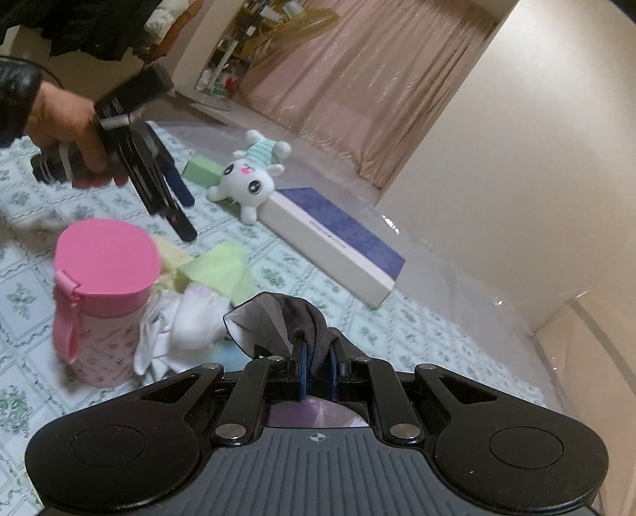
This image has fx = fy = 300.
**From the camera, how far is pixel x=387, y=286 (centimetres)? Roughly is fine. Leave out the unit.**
60

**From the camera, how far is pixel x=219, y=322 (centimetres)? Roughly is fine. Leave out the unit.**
30

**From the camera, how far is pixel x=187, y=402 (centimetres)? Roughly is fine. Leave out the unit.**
7

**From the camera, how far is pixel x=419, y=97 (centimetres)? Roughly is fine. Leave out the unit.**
172

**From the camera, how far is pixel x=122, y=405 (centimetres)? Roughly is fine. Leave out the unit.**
6

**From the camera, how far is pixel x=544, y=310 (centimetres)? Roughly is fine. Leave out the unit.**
137

